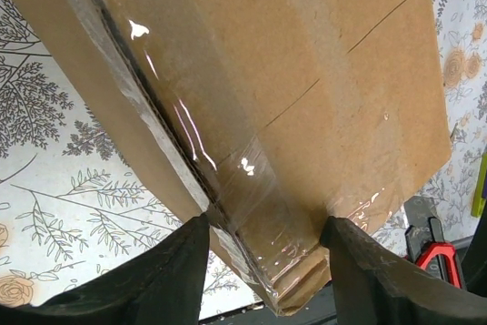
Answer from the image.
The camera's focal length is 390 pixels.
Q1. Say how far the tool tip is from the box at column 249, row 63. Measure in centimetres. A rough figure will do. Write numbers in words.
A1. Six centimetres.

